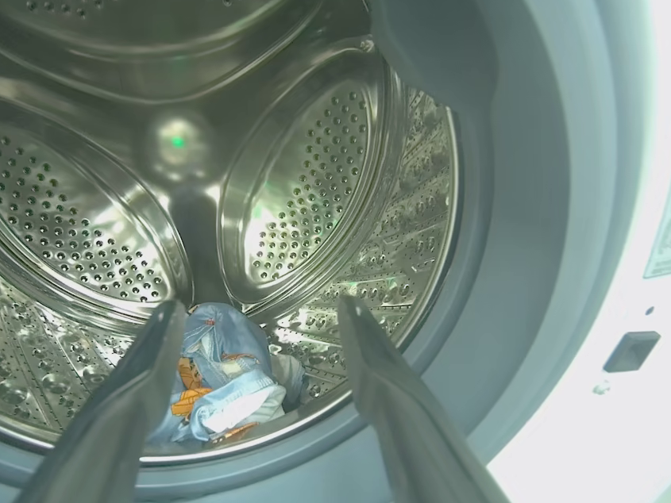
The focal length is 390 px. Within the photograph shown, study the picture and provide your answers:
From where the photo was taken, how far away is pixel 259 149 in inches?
13.59

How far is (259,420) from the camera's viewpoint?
0.920 ft

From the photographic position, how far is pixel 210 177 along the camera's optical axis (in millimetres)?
338

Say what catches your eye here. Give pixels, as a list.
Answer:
- dimpled steel drum (64, 226)

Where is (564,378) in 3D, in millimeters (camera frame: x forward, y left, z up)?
(145, -77, -43)

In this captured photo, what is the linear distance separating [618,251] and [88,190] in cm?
35.2

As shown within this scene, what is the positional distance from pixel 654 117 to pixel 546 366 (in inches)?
3.21

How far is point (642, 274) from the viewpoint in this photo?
0.432 feet

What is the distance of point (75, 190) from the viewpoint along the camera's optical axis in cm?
30.6

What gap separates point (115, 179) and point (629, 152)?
33.7 centimetres

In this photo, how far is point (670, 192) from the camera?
119 millimetres

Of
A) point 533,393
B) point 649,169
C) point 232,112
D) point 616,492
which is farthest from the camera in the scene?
point 232,112

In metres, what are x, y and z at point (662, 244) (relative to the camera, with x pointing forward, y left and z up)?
(0.129, -0.098, 0.002)

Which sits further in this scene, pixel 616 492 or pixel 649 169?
pixel 616 492

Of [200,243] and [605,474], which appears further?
[200,243]

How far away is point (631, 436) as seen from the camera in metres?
0.192

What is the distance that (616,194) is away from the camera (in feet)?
0.362

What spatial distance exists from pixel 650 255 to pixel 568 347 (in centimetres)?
3.7
